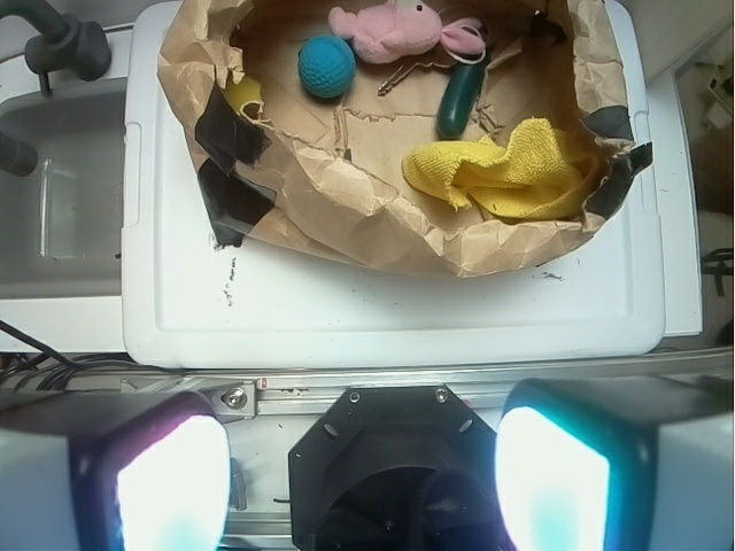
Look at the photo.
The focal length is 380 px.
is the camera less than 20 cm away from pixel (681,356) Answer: No
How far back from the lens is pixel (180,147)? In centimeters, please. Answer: 27.8 cm
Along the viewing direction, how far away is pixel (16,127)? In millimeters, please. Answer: 300 mm
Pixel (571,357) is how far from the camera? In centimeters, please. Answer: 27.1 cm
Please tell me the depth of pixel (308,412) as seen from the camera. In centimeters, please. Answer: 27.3 cm
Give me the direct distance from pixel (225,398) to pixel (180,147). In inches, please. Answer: 7.4 in
